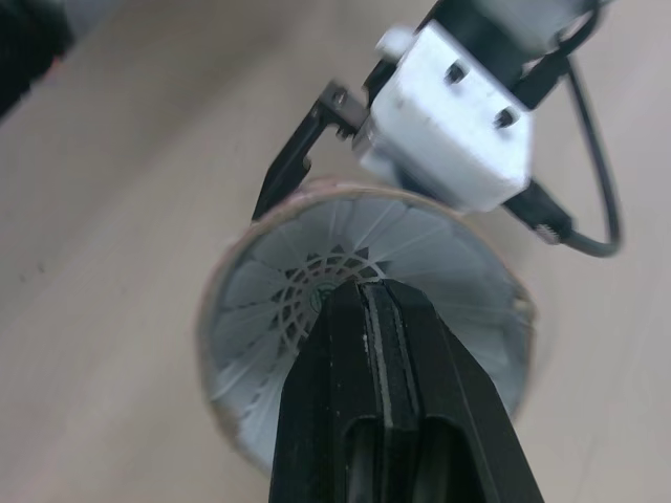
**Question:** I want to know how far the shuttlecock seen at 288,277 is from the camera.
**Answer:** The depth is 98 mm.

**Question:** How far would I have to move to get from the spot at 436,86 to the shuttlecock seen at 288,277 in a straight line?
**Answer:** roughly 67 mm

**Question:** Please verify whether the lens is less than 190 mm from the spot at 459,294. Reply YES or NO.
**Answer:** YES

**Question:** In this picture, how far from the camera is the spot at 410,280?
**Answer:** Maybe 103 mm.

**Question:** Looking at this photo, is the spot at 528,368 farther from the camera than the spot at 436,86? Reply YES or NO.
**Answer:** NO

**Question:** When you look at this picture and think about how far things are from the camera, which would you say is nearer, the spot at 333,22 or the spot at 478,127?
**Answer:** The spot at 478,127 is the nearer one.

